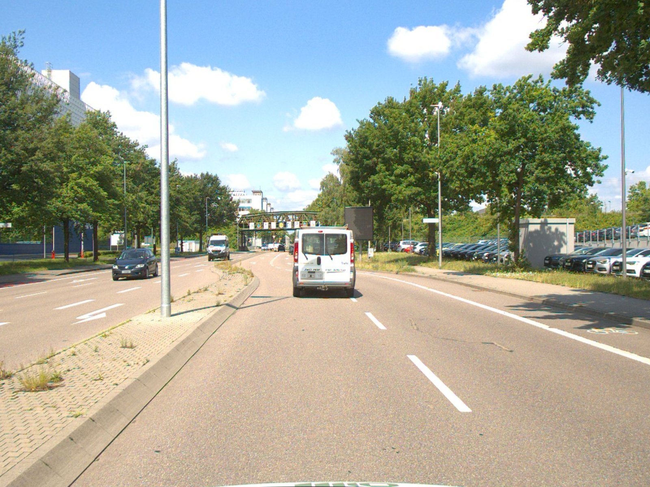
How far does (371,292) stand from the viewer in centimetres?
2206

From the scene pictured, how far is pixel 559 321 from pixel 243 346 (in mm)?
7595

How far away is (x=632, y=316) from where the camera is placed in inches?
550

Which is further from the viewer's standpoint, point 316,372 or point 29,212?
point 29,212

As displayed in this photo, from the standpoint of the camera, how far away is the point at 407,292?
22.0 m

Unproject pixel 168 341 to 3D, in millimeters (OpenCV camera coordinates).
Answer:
(-2188, 1308, 9116)

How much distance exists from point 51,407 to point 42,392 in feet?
2.15

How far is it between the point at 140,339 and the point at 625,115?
22.7 metres

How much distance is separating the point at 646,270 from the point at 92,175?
49.7 metres

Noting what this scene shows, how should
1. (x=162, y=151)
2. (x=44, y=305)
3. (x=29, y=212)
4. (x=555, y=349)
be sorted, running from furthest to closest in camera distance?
(x=29, y=212) > (x=44, y=305) > (x=162, y=151) > (x=555, y=349)

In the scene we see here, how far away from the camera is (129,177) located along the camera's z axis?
77.9 metres

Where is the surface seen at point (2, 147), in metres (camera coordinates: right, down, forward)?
(-22.16, -6.25, 44.59)

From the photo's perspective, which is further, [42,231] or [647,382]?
[42,231]

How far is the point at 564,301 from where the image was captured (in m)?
17.9

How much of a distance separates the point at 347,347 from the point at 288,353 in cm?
107

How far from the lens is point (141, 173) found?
75.3m

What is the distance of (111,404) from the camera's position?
5.70 metres

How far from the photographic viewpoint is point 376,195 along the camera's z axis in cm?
5338

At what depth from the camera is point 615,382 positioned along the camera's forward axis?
7.71 metres

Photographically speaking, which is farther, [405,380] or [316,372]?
[316,372]

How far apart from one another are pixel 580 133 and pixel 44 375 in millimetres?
28954

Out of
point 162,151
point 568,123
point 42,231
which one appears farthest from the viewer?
point 42,231

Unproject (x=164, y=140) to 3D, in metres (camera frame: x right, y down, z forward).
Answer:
(-2.99, -1.83, 12.17)
